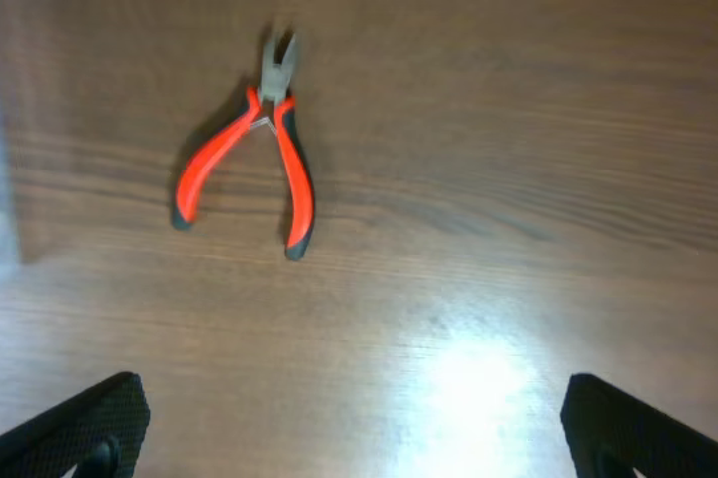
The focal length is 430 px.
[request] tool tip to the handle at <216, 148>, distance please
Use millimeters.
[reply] Around 155 millimetres, I'd say.
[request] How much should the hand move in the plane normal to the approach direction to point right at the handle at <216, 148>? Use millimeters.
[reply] The gripper should go 67 millimetres left and 24 millimetres up.
